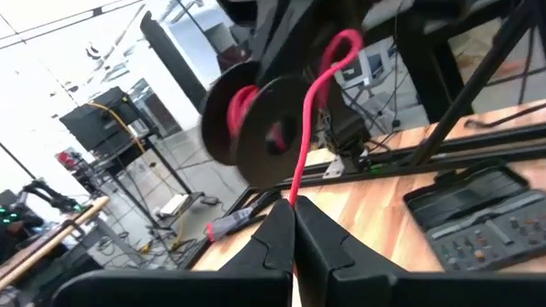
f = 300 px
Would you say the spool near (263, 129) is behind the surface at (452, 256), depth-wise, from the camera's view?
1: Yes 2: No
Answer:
2
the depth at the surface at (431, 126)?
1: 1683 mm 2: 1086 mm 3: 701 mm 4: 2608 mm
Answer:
3
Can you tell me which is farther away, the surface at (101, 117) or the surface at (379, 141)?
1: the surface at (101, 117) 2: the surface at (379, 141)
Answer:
1
